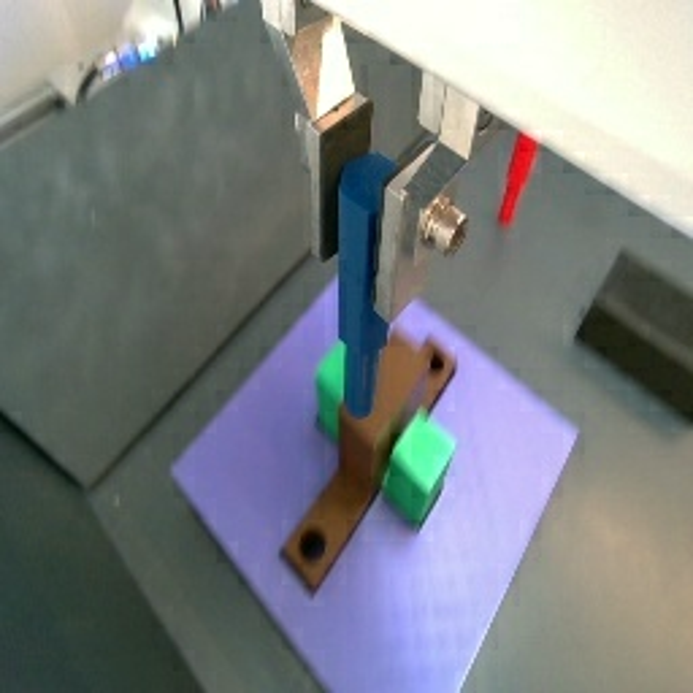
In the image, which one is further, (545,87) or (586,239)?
(586,239)

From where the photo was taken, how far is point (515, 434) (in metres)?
0.336

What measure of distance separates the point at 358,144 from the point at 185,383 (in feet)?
1.063

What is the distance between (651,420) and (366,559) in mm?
301

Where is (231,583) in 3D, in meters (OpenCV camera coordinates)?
(-0.087, 0.142, 0.342)

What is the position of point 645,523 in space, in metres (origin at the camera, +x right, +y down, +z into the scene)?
(0.261, 0.111, 0.357)

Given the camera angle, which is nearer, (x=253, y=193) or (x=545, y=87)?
(x=545, y=87)

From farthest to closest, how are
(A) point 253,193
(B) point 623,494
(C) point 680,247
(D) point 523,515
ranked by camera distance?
1. (C) point 680,247
2. (A) point 253,193
3. (B) point 623,494
4. (D) point 523,515

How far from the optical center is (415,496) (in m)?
0.279

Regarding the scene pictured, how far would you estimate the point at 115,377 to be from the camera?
383mm

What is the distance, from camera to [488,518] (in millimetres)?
308

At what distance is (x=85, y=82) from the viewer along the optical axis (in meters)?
0.615

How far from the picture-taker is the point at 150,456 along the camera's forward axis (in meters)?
0.392

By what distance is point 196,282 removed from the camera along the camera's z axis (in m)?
0.421

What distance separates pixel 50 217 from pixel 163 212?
0.092 m

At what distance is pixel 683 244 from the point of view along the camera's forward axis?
49.7cm

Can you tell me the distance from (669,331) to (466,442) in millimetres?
266

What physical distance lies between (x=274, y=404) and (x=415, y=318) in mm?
140

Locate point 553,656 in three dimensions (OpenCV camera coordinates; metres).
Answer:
(0.162, 0.173, 0.315)

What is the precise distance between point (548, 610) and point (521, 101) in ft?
1.139

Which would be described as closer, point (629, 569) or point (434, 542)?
point (434, 542)

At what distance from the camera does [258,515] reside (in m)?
0.312

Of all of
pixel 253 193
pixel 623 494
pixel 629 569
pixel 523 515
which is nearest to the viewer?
pixel 523 515
